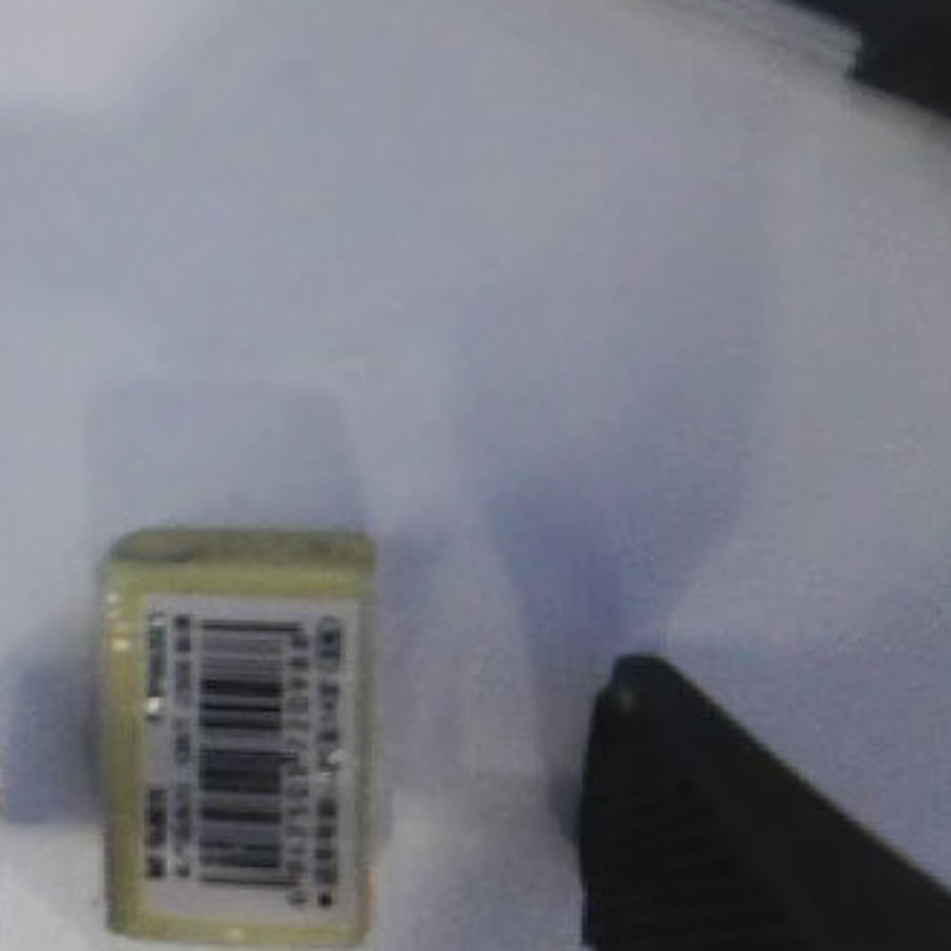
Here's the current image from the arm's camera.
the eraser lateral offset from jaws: 0.3 cm left
